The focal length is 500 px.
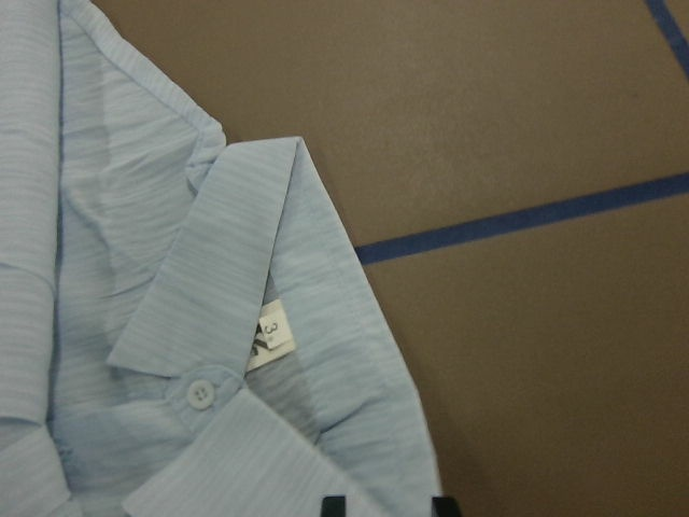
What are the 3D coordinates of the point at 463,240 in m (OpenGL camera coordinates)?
(0.055, 0.008, -0.233)

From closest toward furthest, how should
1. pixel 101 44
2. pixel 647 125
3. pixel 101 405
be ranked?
pixel 101 405, pixel 647 125, pixel 101 44

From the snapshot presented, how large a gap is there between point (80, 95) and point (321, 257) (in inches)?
6.91

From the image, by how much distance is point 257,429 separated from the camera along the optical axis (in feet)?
0.677

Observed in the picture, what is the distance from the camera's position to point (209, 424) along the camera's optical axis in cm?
21.0

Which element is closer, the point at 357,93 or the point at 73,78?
the point at 357,93

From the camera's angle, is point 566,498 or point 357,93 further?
point 357,93

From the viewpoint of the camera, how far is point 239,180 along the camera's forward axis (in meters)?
0.249

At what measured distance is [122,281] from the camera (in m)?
0.239

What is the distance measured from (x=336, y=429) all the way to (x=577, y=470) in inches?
3.81

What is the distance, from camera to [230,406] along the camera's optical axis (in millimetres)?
210

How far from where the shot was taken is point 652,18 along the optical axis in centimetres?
26.8

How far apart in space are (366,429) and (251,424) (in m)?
0.048

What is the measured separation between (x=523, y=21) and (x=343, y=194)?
14.3 centimetres

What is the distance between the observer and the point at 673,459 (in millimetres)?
194

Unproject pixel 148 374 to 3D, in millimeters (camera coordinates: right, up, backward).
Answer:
(-88, -52, -222)

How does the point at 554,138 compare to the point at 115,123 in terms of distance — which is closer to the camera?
the point at 554,138

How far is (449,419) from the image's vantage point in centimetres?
20.6

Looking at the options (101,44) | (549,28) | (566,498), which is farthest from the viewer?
(101,44)

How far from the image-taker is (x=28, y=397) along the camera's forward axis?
206mm

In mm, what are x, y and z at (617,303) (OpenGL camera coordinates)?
(118, -20, -217)

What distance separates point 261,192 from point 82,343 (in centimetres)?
10.8

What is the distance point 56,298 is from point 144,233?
0.167 ft
